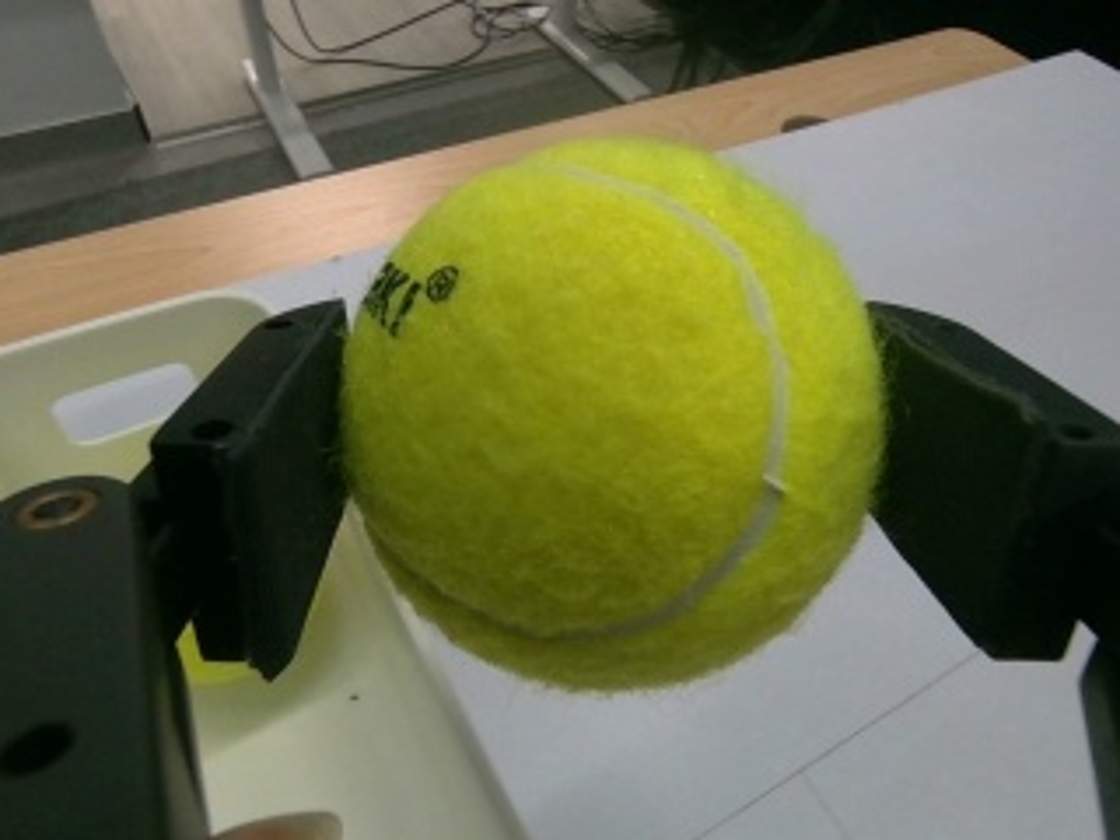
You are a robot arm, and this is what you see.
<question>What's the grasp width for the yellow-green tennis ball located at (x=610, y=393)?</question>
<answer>5.4 cm, roughly.</answer>
